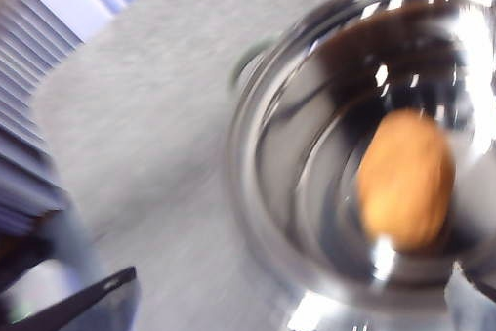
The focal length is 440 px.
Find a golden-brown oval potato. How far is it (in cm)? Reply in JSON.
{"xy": [406, 179], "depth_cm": 27.4}
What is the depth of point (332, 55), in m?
0.325
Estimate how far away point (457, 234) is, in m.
0.323
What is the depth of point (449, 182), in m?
0.283
